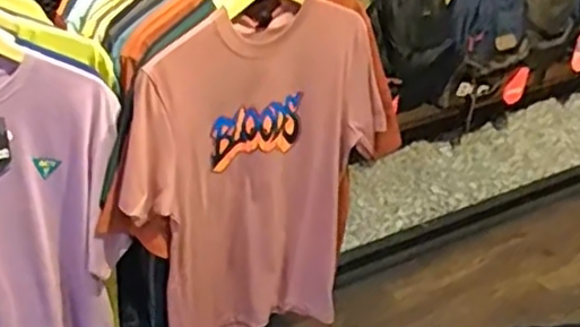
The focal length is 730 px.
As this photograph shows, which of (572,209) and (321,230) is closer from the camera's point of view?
(321,230)

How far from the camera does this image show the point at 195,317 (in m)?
1.373

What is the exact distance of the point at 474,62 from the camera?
2347mm

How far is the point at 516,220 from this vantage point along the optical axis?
2.450 m

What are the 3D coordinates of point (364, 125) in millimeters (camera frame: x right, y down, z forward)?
(133, -68, 1369)

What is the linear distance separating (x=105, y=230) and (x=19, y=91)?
269 millimetres

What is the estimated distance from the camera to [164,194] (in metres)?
1.164

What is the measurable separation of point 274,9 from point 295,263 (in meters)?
0.560

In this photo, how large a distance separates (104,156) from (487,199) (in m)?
1.698

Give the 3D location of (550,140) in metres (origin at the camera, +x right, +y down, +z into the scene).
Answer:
(0.936, -0.076, 2.817)

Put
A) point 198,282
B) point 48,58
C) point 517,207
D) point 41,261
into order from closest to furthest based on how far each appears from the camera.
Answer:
point 48,58
point 41,261
point 198,282
point 517,207

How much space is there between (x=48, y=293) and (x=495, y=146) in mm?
1933

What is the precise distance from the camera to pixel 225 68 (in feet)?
3.797

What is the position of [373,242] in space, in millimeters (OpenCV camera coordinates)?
(257, 248, 2318)

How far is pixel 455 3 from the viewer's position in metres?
2.353

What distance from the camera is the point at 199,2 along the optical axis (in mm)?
1128

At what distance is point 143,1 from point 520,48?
4.970 ft

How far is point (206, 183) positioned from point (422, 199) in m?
1.348

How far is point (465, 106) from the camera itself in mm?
2504

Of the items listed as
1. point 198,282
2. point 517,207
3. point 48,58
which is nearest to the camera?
point 48,58

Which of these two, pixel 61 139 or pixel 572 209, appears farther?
pixel 572 209

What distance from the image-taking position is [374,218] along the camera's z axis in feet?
7.777

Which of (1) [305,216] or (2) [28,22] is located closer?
(2) [28,22]
